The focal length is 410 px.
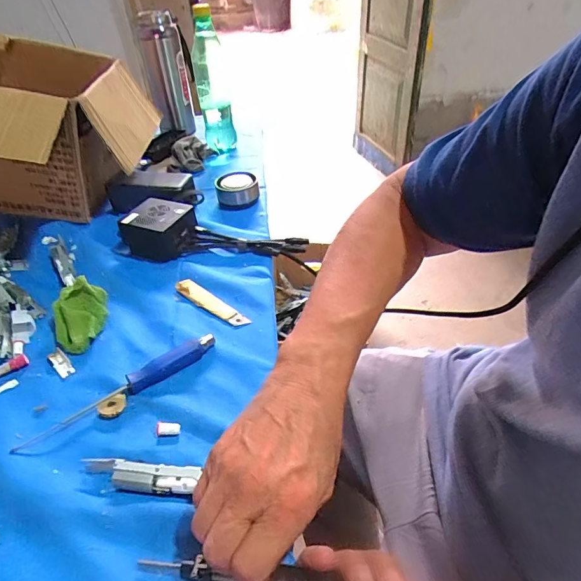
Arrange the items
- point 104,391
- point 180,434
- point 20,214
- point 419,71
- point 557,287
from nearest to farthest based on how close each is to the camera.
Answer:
1. point 557,287
2. point 180,434
3. point 104,391
4. point 20,214
5. point 419,71

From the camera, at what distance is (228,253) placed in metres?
0.54

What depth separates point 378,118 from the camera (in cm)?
187.9

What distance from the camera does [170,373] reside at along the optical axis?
39.2cm

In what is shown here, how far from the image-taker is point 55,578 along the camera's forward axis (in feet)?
0.88

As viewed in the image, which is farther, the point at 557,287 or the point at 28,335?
the point at 28,335

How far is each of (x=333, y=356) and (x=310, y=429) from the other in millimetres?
55

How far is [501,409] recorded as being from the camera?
12.73 inches

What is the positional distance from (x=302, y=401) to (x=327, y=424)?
0.02m

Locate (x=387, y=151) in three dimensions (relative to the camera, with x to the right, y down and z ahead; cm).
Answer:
(44.1, -63.2, 187.1)

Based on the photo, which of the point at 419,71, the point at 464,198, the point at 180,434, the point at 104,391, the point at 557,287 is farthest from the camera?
the point at 419,71

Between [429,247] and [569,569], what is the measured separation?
0.872 ft

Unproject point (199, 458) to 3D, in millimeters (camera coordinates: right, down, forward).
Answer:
(-75, 138, 330)

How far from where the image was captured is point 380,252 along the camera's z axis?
34.9cm

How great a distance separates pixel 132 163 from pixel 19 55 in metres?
0.28

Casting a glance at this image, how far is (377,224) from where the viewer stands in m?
0.36

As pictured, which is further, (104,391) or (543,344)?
(104,391)

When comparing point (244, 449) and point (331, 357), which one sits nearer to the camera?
point (244, 449)

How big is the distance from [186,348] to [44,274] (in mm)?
243

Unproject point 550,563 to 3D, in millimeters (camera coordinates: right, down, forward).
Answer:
(165, 174, 260)

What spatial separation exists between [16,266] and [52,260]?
56 mm

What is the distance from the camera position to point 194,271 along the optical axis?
20.27 inches

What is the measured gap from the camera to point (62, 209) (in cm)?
59.5
